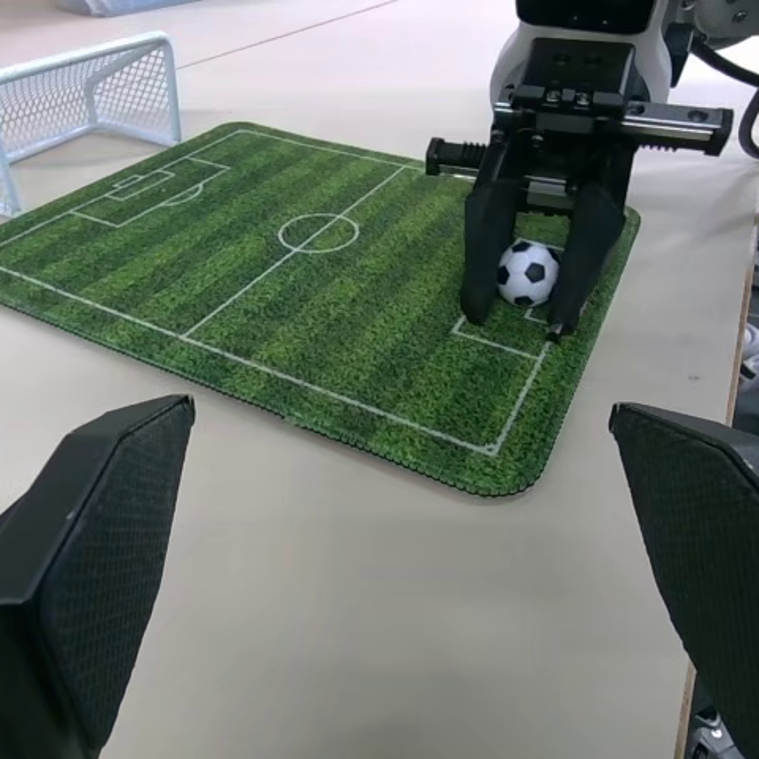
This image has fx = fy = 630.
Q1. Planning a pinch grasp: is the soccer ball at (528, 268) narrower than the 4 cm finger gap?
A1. Yep

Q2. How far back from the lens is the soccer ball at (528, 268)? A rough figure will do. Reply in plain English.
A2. The camera is separated from the soccer ball at (528, 268) by 0.21 m.

